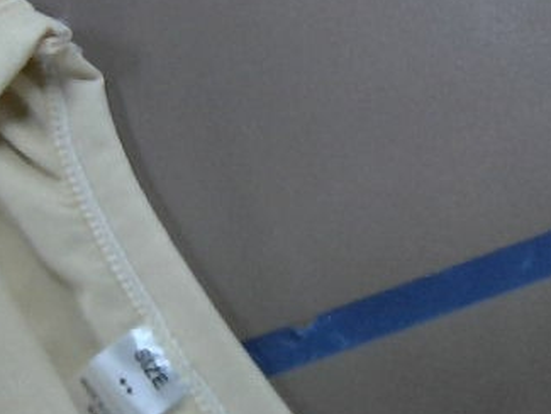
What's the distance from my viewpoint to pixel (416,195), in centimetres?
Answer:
18.6
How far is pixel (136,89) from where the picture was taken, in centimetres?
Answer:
21.2
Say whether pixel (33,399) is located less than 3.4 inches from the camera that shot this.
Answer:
Nope.
